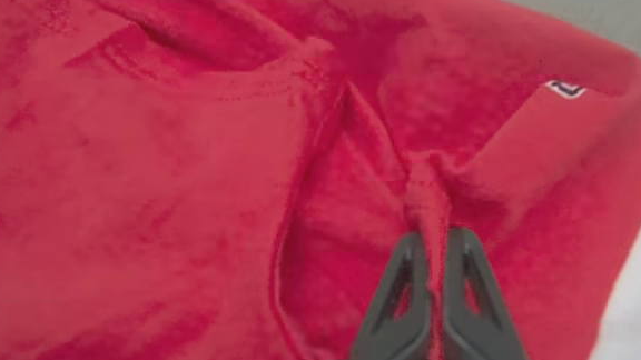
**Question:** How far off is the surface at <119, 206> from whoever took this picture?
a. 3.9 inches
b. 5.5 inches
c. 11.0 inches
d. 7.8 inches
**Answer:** b

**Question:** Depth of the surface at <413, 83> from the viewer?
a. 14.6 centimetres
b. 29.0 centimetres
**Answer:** a

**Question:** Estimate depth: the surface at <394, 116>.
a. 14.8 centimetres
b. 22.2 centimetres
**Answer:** a

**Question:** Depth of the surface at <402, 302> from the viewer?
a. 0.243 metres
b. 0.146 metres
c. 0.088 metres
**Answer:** c

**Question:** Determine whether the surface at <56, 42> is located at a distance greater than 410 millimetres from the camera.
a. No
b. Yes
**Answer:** a

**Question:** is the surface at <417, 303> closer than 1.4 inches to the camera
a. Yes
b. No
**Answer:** b

